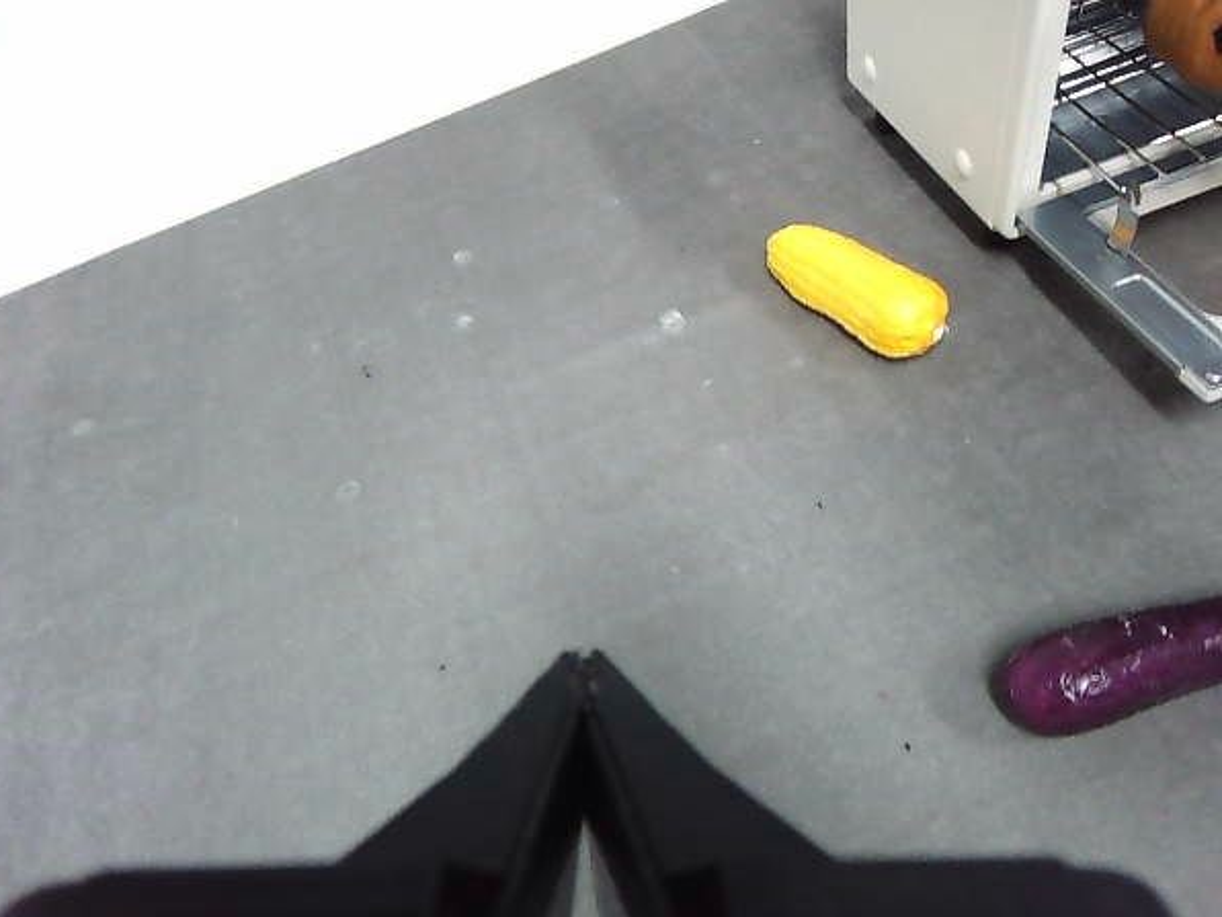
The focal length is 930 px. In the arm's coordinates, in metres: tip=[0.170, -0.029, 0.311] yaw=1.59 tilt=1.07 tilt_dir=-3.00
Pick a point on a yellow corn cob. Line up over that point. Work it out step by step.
Yellow corn cob: pixel (882, 302)
Spot straight below the gripper: below the picture
Offset right in the picture ~ 0.114 m
Offset up in the picture ~ 0.356 m
Picture right, in the arm's axes = (cos(yaw), sin(yaw)) = (cos(1.59), sin(1.59)) = (-0.019, 1.000)
Picture up, in the arm's axes = (-sin(yaw), cos(yaw)) = (-1.000, -0.019)
Move = offset right * picture right + offset up * picture up = 0.114 * (-0.019, 1.000) + 0.356 * (-1.000, -0.019) = (-0.358, 0.107) m
Target = tip + move = (0.170, -0.029) + (-0.358, 0.107) = (-0.188, 0.078) m
Length of the move = sqrt((-0.358)**2 + 0.107**2) = 0.374 m
Lined up before moving (within 0.02 m)? 0.374 >= 0.02, so no
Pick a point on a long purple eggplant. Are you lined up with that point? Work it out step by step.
Long purple eggplant: pixel (1087, 675)
Spot straight below the gripper: below the picture
Offset right in the picture ~ 0.146 m
Offset up in the picture ~ 0.127 m
Picture right, in the arm's axes = (cos(yaw), sin(yaw)) = (cos(1.59), sin(1.59)) = (-0.019, 1.000)
Picture up, in the arm's axes = (-sin(yaw), cos(yaw)) = (-1.000, -0.019)
Move = offset right * picture right + offset up * picture up = 0.146 * (-0.019, 1.000) + 0.127 * (-1.000, -0.019) = (-0.130, 0.144) m
Target = tip + move = (0.170, -0.029) + (-0.130, 0.144) = (0.040, 0.115) m
Length of the move = sqrt((-0.130)**2 + 0.144**2) = 0.194 m
Lined up (within 0.02 m)? 0.194 >= 0.02, so no
